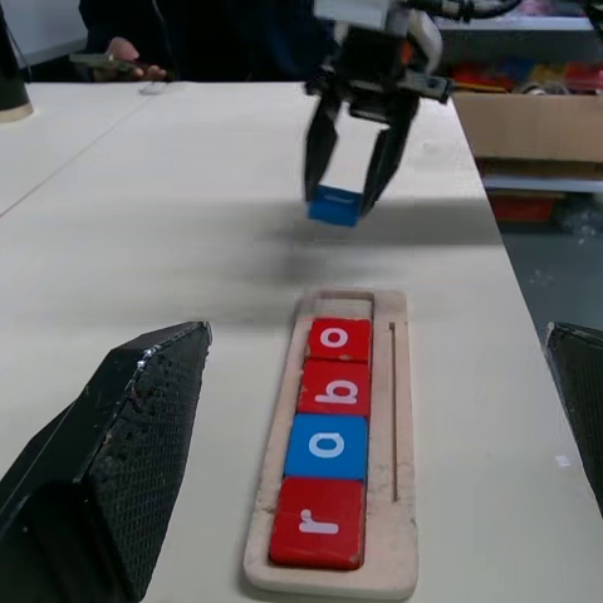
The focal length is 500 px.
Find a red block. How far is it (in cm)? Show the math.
Position in the image: (318, 528)
Edges: (275, 520), (364, 526)
Size in pixels = sqrt((364 - 275)^2 + (526 - 520)^2) = 89 px
Actual size: about 3.2 cm
Depth = focal length * actual size / size in pixels = 500 * 3.2 / 89 = 18.0 cm
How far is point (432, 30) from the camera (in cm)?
28.5
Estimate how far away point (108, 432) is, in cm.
6.3
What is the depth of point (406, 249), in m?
0.342
